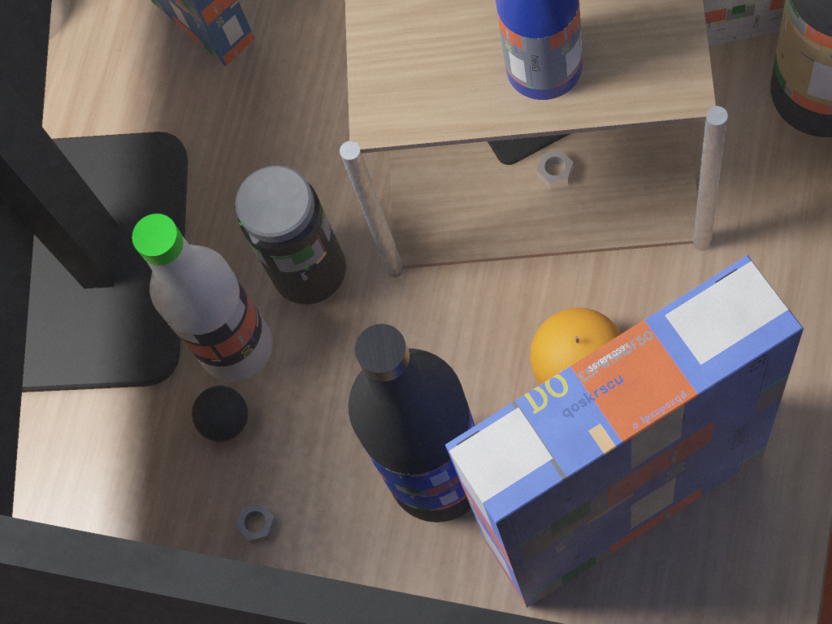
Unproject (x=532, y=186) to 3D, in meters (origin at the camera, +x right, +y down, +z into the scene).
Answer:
(0.093, -0.100, 1.267)

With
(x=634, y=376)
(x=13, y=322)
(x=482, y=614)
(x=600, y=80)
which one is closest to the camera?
(x=482, y=614)

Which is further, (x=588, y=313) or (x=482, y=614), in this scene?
(x=588, y=313)

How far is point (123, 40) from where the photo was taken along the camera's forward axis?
1367 mm

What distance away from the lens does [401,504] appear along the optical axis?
1178 millimetres

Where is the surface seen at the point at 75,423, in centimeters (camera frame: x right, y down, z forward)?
(-26.8, 8.8, 125.4)

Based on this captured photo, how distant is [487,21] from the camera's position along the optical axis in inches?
42.46

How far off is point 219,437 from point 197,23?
345mm

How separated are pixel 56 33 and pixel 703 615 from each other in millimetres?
731

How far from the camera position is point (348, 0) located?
1098 millimetres

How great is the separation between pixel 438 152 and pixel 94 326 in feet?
1.01

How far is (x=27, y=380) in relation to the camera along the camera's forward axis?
126.1cm

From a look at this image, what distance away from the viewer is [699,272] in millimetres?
1232

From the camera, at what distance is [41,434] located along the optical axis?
4.117ft

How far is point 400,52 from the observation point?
42.47 inches

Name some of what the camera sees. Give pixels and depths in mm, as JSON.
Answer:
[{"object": "jar", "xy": [290, 234], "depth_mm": 1136}, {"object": "nut", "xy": [552, 160], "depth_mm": 1264}]

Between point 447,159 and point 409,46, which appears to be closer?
point 409,46

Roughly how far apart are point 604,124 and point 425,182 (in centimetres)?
26.6
